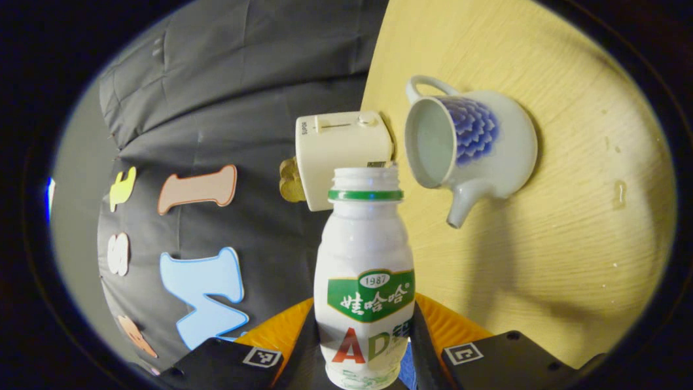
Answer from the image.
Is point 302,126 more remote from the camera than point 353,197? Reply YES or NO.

YES

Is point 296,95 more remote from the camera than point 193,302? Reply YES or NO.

YES

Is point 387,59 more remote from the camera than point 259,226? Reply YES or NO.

NO

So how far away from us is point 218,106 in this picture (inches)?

From the viewpoint of this photo, point 218,106 is 25.5 in away.

